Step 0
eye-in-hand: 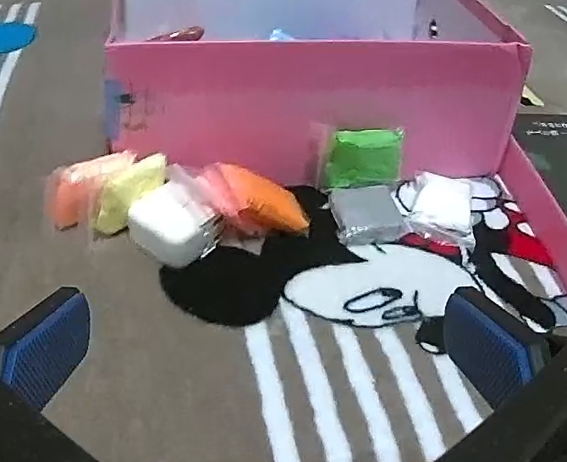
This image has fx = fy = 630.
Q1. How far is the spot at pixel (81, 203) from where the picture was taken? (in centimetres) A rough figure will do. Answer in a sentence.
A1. The camera sees the spot at pixel (81, 203) at a depth of 36 centimetres.

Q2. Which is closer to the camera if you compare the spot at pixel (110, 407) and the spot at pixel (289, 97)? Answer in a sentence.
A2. Of the spot at pixel (110, 407) and the spot at pixel (289, 97), the lower depth value goes to the spot at pixel (110, 407).

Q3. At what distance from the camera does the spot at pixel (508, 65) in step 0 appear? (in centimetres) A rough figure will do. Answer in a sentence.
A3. The range from the camera to the spot at pixel (508, 65) in step 0 is 39 centimetres.

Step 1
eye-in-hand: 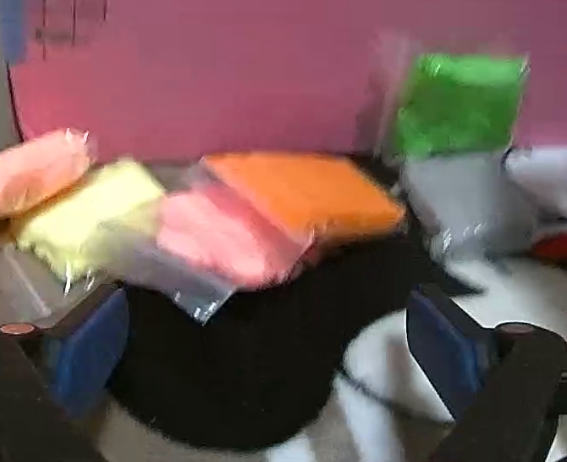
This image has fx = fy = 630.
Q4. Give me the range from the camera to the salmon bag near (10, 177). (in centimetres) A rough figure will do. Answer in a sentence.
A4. The camera sees the salmon bag near (10, 177) at a depth of 17 centimetres.

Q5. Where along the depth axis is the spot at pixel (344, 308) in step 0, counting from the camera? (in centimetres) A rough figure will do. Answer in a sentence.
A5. The spot at pixel (344, 308) in step 0 appears at a camera distance of 35 centimetres.

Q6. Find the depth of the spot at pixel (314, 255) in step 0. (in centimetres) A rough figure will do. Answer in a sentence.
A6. The range from the camera to the spot at pixel (314, 255) in step 0 is 38 centimetres.

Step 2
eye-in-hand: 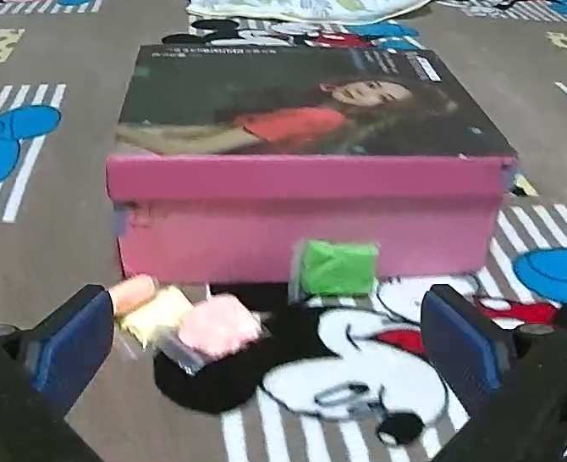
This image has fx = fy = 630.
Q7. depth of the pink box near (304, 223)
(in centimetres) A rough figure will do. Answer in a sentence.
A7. The z-distance from the camera to the pink box near (304, 223) is 44 centimetres.

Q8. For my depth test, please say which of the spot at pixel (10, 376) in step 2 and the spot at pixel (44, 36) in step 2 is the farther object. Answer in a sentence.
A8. Between the spot at pixel (44, 36) in step 2 and the spot at pixel (10, 376) in step 2, the one that lies farther from the camera is the spot at pixel (44, 36) in step 2.

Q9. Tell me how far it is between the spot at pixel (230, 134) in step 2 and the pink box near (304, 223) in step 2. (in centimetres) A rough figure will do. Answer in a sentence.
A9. The spot at pixel (230, 134) in step 2 and the pink box near (304, 223) in step 2 sit about 8 centimetres from each other.

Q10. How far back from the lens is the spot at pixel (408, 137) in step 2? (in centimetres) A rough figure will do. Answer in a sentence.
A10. The depth of the spot at pixel (408, 137) in step 2 is 44 centimetres.

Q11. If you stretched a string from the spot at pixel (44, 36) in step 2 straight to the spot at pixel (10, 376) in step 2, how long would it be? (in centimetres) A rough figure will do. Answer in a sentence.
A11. The distance separating the spot at pixel (44, 36) in step 2 and the spot at pixel (10, 376) in step 2 is roughly 91 centimetres.

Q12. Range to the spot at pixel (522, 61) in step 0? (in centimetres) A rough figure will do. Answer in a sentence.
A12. The picture puts the spot at pixel (522, 61) in step 0 at a depth of 40 centimetres.

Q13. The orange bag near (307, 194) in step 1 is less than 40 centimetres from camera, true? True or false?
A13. true

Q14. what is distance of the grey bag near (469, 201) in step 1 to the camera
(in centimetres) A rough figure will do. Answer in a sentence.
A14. The distance between the lens and the grey bag near (469, 201) in step 1 is 21 centimetres.

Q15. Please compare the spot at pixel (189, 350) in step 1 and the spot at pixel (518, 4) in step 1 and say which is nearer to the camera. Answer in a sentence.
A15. Of the two, the spot at pixel (189, 350) in step 1 and the spot at pixel (518, 4) in step 1, the one nearest the camera is the spot at pixel (189, 350) in step 1.

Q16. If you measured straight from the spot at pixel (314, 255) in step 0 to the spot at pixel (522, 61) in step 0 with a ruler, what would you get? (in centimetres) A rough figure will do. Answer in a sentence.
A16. The spot at pixel (522, 61) in step 0 lies at a distance from the spot at pixel (314, 255) in step 0 of about 19 centimetres.

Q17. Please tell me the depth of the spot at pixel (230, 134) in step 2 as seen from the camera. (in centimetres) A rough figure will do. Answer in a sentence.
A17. Looking through the camera, the spot at pixel (230, 134) in step 2 is about 43 centimetres away.

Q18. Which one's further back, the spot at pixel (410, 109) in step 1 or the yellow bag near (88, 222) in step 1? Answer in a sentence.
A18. Between the spot at pixel (410, 109) in step 1 and the yellow bag near (88, 222) in step 1, the object deeper in the scene is the spot at pixel (410, 109) in step 1.

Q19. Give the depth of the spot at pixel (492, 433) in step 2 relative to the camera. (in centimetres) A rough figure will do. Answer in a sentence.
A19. The distance from the camera to the spot at pixel (492, 433) in step 2 is 7 centimetres.

